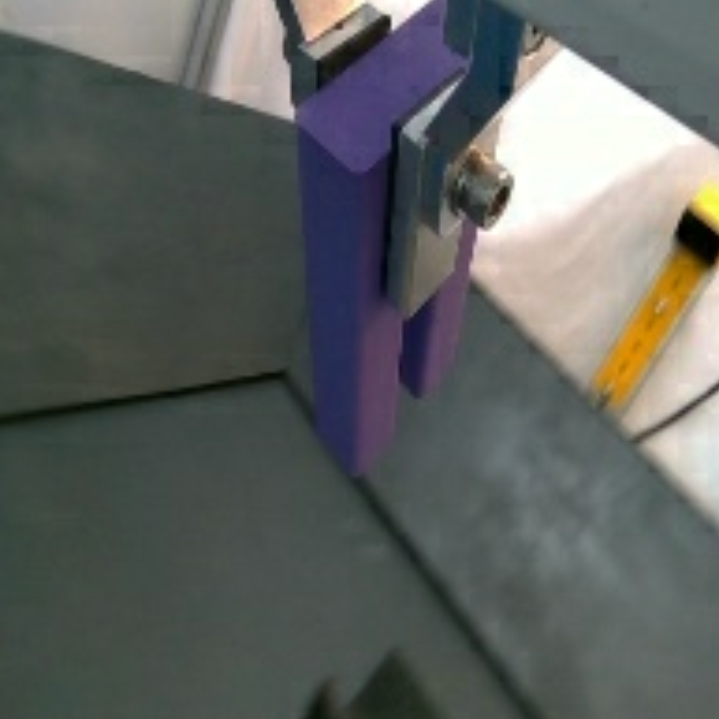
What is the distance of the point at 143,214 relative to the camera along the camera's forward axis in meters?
0.484

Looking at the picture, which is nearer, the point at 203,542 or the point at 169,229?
the point at 203,542

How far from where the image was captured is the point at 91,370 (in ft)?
1.465

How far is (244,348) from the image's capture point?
571 millimetres

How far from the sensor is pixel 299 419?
58.8 cm

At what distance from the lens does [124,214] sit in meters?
0.470

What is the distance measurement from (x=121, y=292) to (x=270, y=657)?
0.807ft

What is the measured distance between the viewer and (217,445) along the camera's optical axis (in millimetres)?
500

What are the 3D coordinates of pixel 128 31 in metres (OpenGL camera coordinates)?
(-0.359, 0.383, -0.889)

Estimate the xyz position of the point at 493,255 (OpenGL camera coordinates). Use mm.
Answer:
(156, 91, -686)

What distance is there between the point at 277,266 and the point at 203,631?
1.019 feet

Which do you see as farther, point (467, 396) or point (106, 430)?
point (467, 396)

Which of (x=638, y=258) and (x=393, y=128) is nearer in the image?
(x=393, y=128)

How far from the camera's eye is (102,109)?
18.02 inches

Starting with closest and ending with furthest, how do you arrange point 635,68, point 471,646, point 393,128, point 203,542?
point 635,68, point 393,128, point 203,542, point 471,646

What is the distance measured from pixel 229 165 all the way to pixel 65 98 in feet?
0.523

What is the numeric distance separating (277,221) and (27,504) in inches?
12.81

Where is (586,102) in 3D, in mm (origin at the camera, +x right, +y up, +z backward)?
(241, 205, -625)

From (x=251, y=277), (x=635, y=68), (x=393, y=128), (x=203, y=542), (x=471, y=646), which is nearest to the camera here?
(x=635, y=68)

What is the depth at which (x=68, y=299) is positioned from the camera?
1.420 feet

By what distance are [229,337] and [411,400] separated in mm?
186

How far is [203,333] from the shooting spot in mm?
532

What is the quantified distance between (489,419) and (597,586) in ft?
0.475
